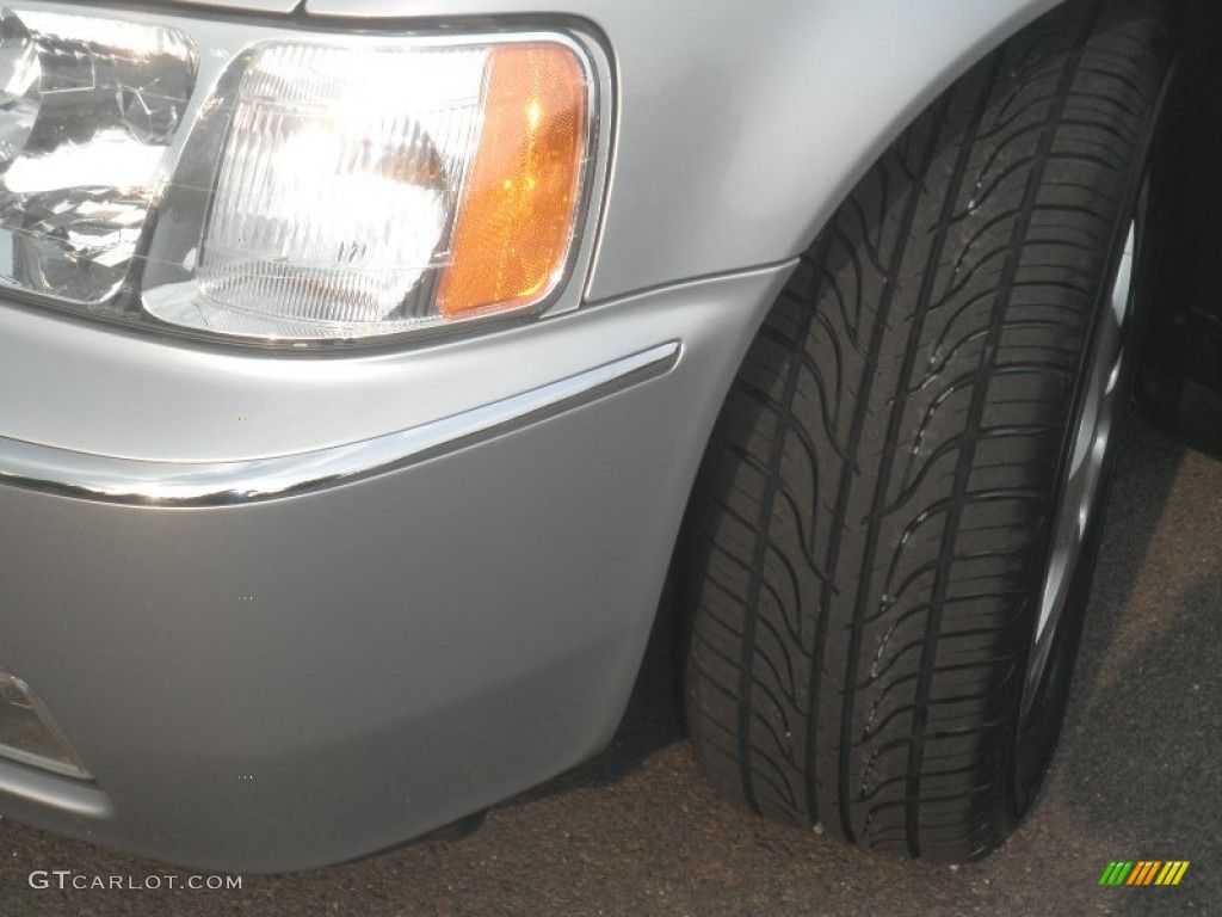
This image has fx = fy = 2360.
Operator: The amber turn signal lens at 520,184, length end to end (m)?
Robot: It's about 0.150 metres long.
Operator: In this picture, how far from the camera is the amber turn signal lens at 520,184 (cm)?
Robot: Maybe 131.7 centimetres.
